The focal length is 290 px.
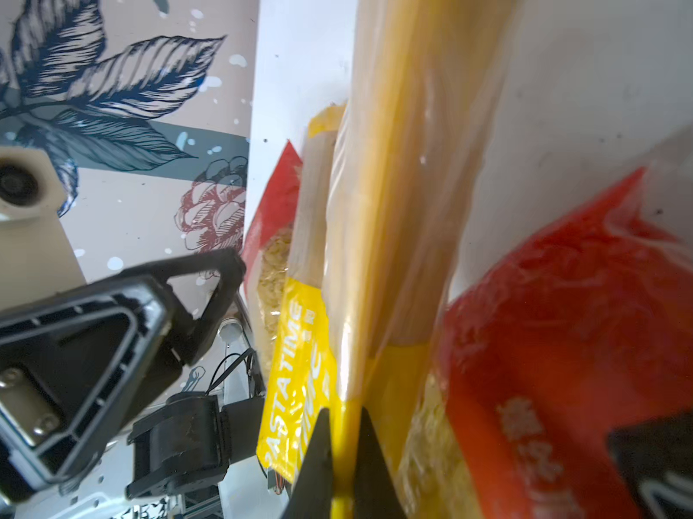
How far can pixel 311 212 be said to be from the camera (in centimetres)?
21.9

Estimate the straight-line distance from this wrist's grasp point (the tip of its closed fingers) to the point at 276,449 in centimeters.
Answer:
17.0

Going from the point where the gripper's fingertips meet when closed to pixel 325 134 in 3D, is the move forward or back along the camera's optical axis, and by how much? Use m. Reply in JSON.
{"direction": "forward", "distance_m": 0.119}

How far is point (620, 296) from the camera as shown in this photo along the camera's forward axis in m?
0.080

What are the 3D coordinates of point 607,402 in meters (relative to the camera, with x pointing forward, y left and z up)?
(0.076, -0.066, -0.034)

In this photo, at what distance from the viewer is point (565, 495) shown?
79 millimetres

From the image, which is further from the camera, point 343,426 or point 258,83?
point 258,83

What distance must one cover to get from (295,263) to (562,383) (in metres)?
0.179

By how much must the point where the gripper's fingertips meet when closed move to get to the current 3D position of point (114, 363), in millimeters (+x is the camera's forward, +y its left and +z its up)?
(11, 83, 14)

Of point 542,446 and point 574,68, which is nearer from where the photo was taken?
point 542,446

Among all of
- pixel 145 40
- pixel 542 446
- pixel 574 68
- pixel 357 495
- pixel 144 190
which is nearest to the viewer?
pixel 357 495

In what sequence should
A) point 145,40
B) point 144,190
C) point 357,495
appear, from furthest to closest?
point 144,190 → point 145,40 → point 357,495

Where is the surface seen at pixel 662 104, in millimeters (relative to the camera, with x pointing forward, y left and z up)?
(93, -100, 46)

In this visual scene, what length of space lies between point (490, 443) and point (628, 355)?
4.8 centimetres

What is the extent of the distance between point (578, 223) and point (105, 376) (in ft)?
0.559

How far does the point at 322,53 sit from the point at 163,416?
0.382 meters

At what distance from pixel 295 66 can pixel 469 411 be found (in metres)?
0.351

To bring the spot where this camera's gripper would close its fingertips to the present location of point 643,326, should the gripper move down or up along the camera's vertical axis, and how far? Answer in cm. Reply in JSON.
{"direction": "up", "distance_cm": 3.3}

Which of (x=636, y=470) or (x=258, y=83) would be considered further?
(x=258, y=83)

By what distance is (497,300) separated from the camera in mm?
110

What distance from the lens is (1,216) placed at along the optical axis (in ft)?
0.440

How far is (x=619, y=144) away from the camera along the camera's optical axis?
4.01 inches

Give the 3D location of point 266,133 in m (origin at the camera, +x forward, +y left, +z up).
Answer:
(0.412, 0.115, 0.169)

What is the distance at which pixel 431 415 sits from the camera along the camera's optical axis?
12.7 cm

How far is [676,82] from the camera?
9.0 centimetres

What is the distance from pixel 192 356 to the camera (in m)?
0.173

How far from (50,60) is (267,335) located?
0.468m
